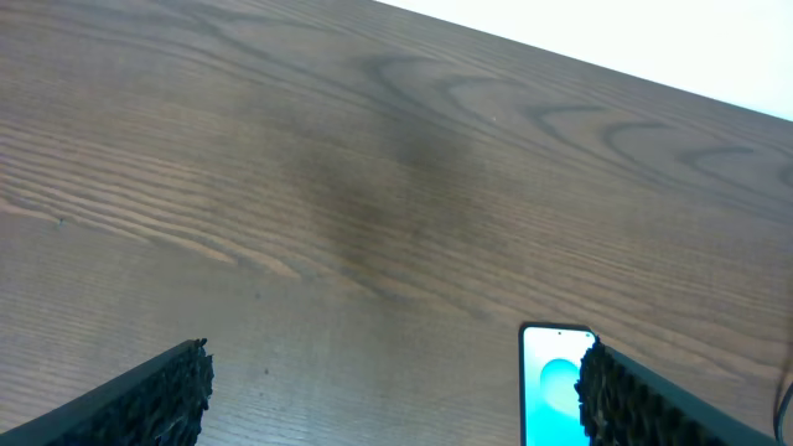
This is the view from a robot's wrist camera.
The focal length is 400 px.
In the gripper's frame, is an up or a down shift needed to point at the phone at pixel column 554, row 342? down
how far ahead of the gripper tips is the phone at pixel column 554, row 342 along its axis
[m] 0.218m
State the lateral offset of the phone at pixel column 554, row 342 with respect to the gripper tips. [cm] 14.5cm to the right
